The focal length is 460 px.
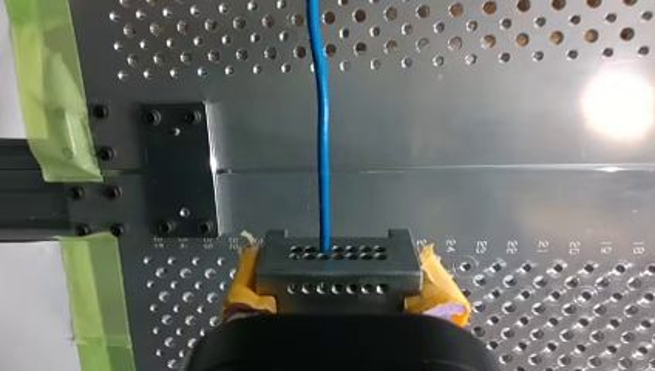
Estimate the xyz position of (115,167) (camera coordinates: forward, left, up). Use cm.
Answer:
(35.0, 16.1, 2.3)

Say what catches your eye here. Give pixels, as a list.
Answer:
- cable (323,139)

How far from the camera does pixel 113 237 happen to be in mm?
363

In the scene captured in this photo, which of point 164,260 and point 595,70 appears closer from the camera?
point 595,70

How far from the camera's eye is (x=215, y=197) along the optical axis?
0.340 m

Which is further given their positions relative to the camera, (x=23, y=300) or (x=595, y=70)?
(x=23, y=300)

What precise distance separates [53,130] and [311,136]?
193mm

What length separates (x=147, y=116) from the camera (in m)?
0.331

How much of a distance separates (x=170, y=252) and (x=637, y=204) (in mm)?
329

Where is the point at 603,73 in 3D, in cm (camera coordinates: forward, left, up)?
(28.6, -16.8, 7.7)

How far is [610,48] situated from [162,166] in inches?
12.04

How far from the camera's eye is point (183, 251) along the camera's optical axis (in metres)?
0.358

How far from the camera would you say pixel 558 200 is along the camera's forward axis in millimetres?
308

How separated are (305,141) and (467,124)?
10.9 cm

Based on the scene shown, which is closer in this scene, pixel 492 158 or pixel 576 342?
pixel 492 158

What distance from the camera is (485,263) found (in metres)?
0.325

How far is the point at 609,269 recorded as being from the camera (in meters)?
0.314

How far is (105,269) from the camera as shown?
372 mm
